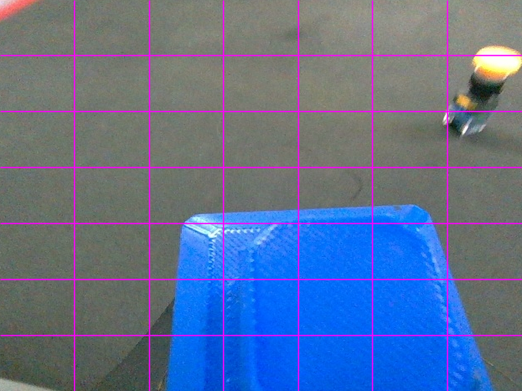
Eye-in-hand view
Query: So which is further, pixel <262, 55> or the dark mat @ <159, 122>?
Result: Pixel <262, 55>.
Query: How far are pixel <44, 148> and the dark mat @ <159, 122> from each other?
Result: Best guess: 13 cm.
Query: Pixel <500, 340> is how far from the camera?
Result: 22 cm, roughly.
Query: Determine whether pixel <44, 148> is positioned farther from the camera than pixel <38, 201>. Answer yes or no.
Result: Yes
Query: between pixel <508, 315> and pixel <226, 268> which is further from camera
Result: The more distant is pixel <508, 315>.
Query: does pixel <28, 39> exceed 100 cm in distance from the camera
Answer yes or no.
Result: No
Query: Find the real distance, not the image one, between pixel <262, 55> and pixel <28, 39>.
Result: roughly 40 cm
